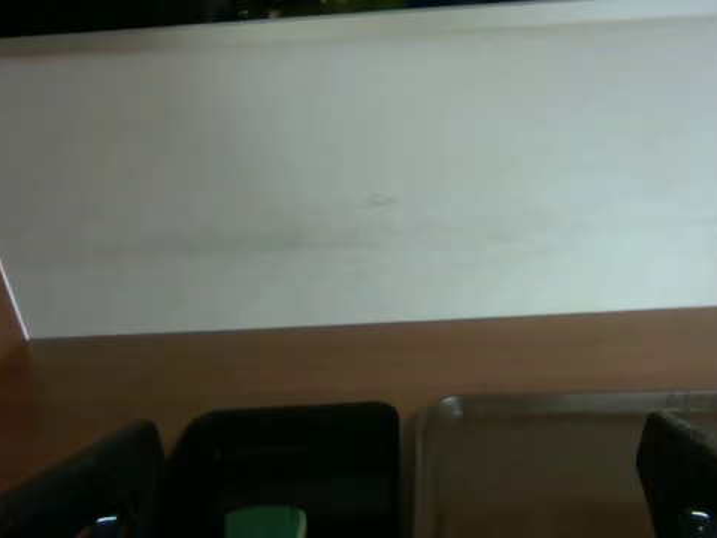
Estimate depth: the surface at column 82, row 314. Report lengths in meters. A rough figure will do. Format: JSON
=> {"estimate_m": 0.71}
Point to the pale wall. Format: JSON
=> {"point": [404, 166]}
